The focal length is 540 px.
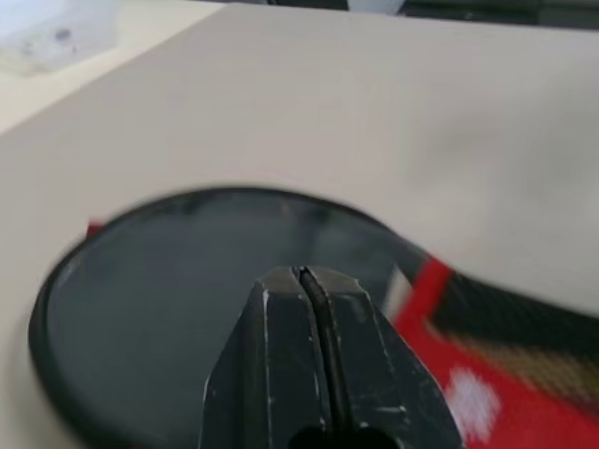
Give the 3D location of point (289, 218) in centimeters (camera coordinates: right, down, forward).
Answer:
(-0.6, -0.3, 30.3)

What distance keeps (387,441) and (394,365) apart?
11mm

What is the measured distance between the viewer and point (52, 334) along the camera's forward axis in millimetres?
218

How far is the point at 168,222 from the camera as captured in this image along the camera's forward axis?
0.965 ft

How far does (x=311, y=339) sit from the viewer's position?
0.069 metres

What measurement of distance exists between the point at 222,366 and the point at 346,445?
0.84 inches

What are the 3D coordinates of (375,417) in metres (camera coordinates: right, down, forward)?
(0.008, 0.022, 0.060)

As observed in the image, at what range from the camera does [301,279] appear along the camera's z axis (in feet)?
0.285

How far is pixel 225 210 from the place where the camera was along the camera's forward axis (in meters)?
0.308

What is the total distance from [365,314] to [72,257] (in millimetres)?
225

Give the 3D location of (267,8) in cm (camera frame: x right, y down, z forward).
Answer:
(-4.4, -29.4, 73.9)

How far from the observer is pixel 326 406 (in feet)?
0.201

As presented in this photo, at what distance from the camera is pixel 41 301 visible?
0.782ft

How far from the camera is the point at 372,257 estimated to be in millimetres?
267

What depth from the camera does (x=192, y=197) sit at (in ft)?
1.031
